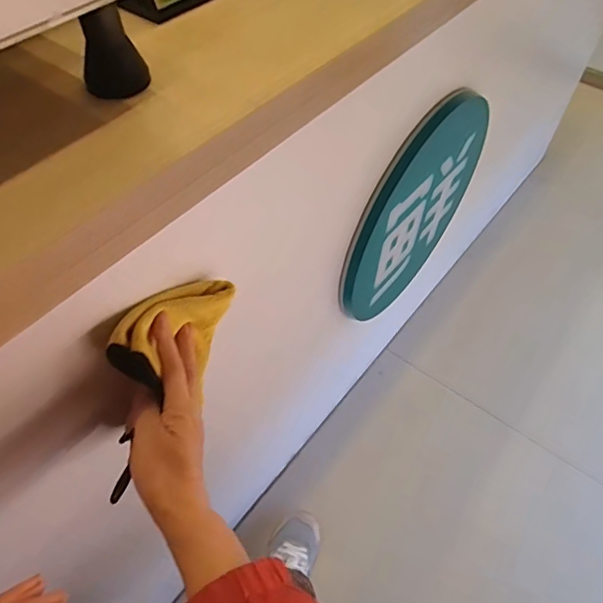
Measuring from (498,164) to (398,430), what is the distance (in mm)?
786

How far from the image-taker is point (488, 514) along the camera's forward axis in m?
0.945

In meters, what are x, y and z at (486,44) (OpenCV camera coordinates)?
(0.416, -0.578, 1.130)

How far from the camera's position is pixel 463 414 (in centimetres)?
102.4

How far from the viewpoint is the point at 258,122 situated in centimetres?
31.6

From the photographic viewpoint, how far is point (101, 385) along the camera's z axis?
1.350 ft

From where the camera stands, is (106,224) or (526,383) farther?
(526,383)

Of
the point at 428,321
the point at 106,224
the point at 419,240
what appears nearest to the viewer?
the point at 106,224

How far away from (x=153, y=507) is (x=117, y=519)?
31.1 centimetres

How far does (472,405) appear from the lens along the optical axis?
101.9 centimetres

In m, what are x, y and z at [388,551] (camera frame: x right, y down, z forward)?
(0.167, 0.478, 0.964)

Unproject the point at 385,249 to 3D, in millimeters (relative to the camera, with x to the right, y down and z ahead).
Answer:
(124, -77, 747)

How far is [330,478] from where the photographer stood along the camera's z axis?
3.472 feet

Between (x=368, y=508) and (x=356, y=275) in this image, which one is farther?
(x=368, y=508)

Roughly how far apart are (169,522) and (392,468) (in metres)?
0.775

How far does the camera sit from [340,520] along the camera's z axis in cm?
101.5

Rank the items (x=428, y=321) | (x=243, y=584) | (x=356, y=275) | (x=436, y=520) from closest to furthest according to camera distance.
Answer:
(x=243, y=584), (x=356, y=275), (x=436, y=520), (x=428, y=321)

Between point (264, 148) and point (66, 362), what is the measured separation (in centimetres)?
20.9

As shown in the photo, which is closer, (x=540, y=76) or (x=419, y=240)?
(x=419, y=240)

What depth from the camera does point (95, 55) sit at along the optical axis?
305 mm

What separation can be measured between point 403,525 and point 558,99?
1.148 m

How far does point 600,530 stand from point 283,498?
66.0 cm

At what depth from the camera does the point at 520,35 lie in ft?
3.707
